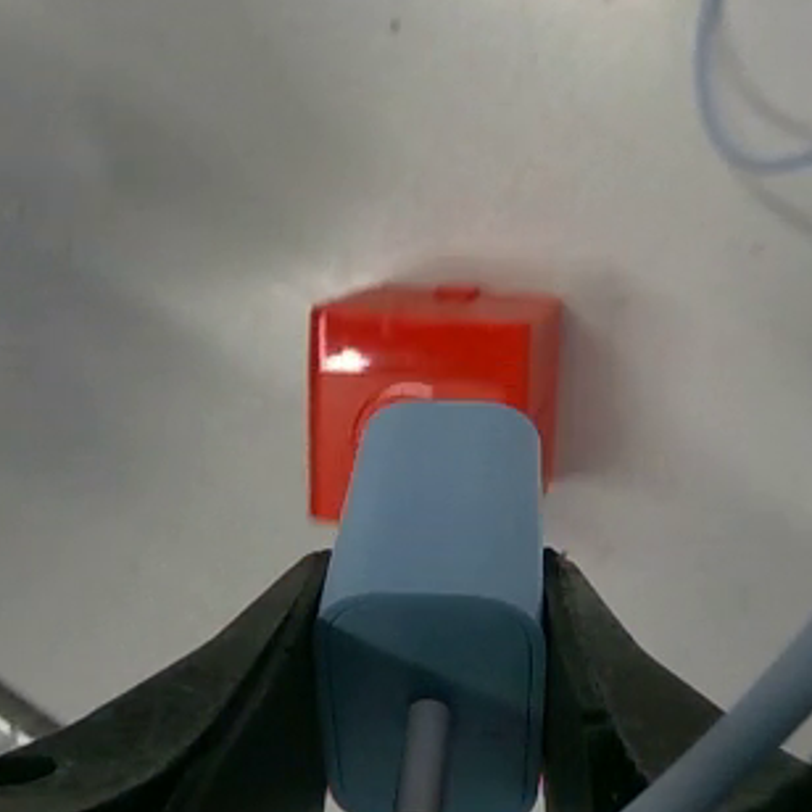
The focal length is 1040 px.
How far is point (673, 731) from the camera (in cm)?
8.0
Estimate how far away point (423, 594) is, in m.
0.113
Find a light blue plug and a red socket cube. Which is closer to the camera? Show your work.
Light blue plug: pixel (433, 583), depth: about 11.4 cm
Red socket cube: pixel (396, 344), depth: about 26.4 cm
Depths: 11.4 < 26.4
Closer: light blue plug
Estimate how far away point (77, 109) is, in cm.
33.2
